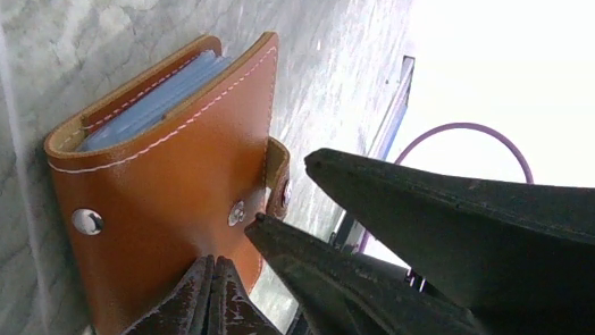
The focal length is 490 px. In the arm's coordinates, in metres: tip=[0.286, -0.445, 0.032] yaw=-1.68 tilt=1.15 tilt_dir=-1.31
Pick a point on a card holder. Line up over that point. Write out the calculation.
Card holder: at (160, 191)
Going straight down, the gripper lands at: (214, 266)
Offset right in the picture ≈ -0.023 m
Offset up in the picture ≈ 0.038 m
Picture right, in the arm's axes = (cos(yaw), sin(yaw)) = (cos(-1.68), sin(-1.68)) = (-0.109, -0.994)
Picture up, in the arm's axes = (-sin(yaw), cos(yaw)) = (0.994, -0.109)
Move = offset right · picture right + offset up · picture up = -0.023 · (-0.109, -0.994) + 0.038 · (0.994, -0.109) = (0.040, 0.019) m
Goal = tip + move = (0.286, -0.445) + (0.040, 0.019) = (0.326, -0.426) m
Distance to move = √(0.040² + 0.019²) = 0.044 m
Already lined up (within 0.02 m)? 0.044 ≥ 0.02, so no
